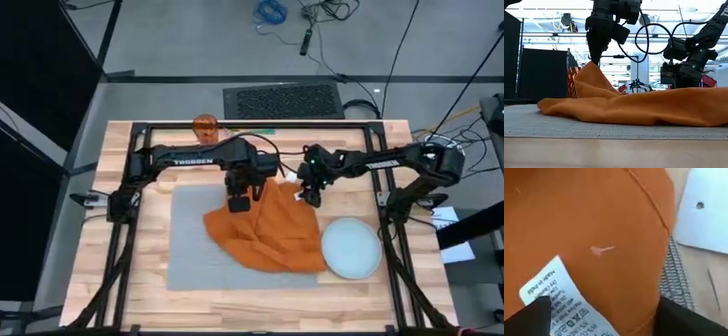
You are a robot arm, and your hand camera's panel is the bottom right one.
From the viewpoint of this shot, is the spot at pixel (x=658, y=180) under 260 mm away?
yep

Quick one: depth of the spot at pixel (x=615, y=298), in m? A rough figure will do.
0.11 m

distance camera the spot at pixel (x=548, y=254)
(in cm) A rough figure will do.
12 cm

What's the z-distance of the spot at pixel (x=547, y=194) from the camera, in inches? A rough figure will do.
5 in

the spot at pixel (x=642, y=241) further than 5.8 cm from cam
yep

